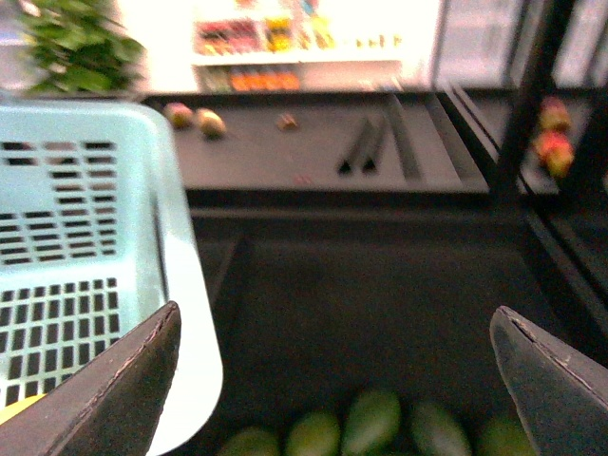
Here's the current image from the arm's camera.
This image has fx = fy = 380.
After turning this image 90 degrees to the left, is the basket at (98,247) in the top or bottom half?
bottom

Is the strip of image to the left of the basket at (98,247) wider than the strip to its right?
no

